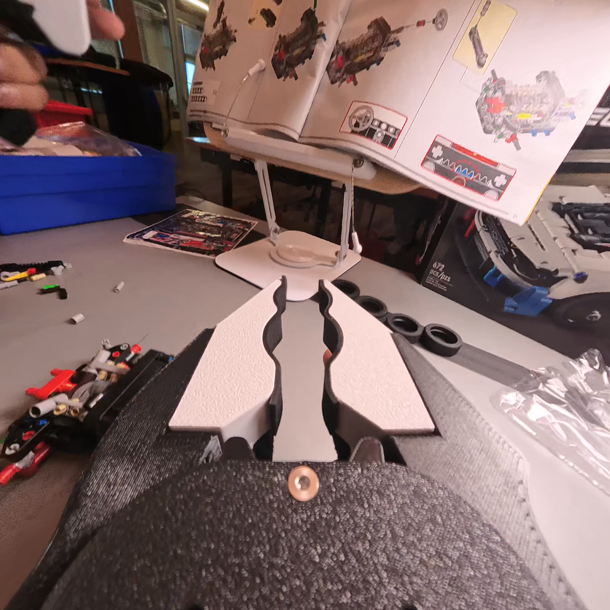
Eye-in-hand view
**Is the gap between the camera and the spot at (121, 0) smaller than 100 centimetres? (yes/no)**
No.

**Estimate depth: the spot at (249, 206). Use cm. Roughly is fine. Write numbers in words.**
Two hundred eleven centimetres.

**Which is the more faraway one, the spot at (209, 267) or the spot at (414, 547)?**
The spot at (209, 267).

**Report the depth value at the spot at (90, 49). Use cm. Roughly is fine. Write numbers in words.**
Two hundred thirty-six centimetres.

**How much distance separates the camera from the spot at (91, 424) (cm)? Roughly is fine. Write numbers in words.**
Thirteen centimetres.

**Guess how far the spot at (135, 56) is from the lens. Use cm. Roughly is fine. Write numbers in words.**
Three hundred thirty-one centimetres.

